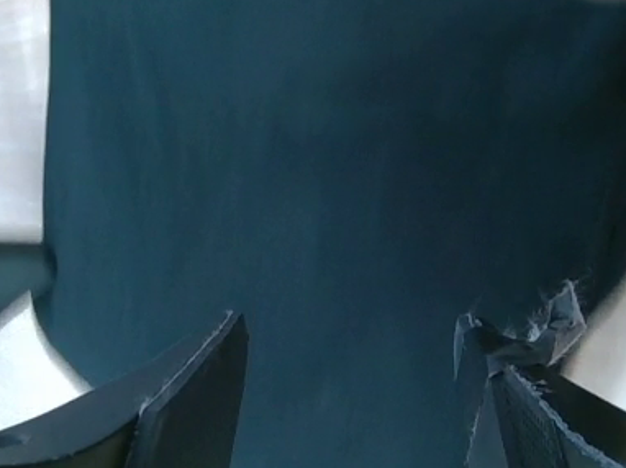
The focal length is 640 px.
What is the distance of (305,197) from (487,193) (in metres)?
0.07

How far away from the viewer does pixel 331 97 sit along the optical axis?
0.704 ft

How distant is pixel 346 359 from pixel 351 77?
9.5 cm

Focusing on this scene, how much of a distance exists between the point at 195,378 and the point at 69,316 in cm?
28.9

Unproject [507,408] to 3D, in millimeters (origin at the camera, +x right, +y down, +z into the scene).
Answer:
(31, 28, 99)

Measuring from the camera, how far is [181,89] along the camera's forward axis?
26.7 centimetres

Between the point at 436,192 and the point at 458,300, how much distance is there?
0.03m

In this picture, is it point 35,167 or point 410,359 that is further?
point 35,167

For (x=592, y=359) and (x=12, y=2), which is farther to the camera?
(x=12, y=2)

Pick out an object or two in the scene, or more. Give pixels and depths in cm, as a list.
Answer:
- shirt [343,171]: 21.4 cm

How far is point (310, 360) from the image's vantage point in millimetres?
235

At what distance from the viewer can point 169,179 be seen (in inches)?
11.02

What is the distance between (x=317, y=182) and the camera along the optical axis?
223 mm

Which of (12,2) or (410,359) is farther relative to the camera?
(12,2)

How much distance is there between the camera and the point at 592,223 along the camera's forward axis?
0.16 meters

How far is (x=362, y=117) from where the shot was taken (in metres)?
0.21

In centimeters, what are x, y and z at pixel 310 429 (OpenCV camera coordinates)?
(-0.1, 7.5, 24.5)

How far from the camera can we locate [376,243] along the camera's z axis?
8.08 inches
